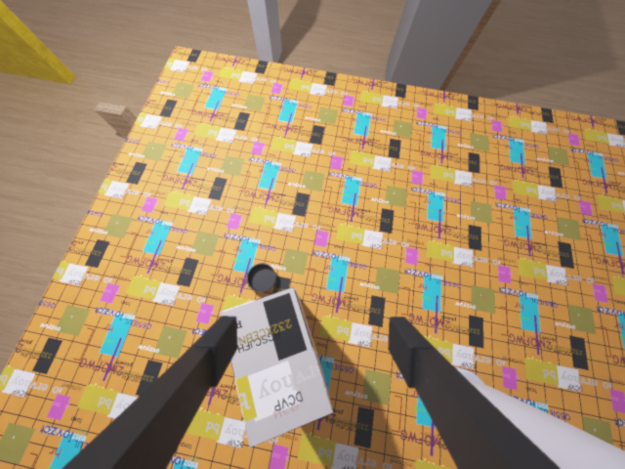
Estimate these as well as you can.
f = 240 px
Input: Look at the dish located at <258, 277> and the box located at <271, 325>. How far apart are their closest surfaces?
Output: 2.7 cm
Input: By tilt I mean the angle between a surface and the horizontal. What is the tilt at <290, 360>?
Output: 0°
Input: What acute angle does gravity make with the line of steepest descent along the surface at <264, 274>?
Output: 90°
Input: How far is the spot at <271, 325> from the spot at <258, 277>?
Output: 20.6 cm
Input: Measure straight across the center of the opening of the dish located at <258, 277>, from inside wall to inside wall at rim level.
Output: 4.7 cm
